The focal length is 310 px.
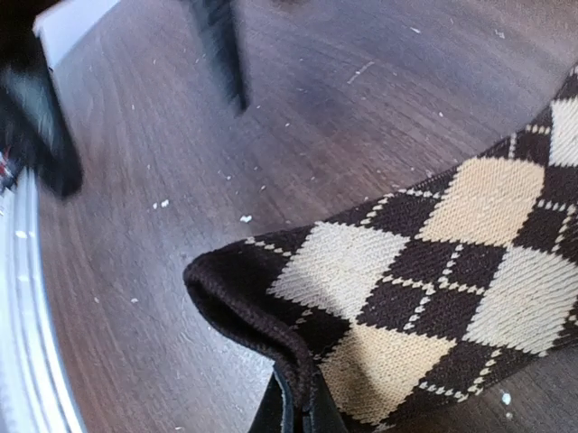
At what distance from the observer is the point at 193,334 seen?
117mm

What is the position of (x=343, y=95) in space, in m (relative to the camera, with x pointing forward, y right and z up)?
(0.134, 0.023, 0.055)

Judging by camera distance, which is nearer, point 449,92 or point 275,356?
point 275,356

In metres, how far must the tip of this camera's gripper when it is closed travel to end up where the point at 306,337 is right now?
0.015

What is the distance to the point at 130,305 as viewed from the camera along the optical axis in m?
0.133

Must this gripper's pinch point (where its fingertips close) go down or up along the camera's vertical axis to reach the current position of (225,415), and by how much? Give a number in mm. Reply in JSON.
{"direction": "down", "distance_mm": 24}

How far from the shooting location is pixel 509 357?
7.2 centimetres

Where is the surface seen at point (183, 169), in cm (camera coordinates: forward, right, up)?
(15.1, -5.7, 2.4)

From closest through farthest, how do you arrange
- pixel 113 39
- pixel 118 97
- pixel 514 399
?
pixel 514 399 < pixel 118 97 < pixel 113 39

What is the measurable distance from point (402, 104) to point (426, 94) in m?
0.013

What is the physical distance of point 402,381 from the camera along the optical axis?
8.1 cm

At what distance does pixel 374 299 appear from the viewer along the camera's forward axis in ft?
0.306

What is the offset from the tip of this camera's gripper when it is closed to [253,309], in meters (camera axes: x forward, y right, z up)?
(0.003, -0.015, 0.024)

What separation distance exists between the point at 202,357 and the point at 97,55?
365mm

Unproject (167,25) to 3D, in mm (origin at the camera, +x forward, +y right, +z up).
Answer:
(235, -119, 179)

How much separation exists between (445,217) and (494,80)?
7.6cm

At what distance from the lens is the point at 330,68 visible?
0.143 m

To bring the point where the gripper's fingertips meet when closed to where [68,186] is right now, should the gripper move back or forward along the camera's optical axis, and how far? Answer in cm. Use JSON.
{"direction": "back", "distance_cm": 2.1}

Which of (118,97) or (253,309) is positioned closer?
(253,309)

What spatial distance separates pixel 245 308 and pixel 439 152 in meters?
0.092

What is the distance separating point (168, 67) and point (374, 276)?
0.205 meters

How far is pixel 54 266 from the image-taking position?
16.9 cm

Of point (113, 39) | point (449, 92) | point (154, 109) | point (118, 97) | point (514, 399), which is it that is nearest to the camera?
point (514, 399)

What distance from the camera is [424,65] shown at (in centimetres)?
12.5

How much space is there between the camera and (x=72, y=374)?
132 millimetres

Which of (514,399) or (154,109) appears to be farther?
(154,109)

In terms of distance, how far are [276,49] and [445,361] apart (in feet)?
0.573
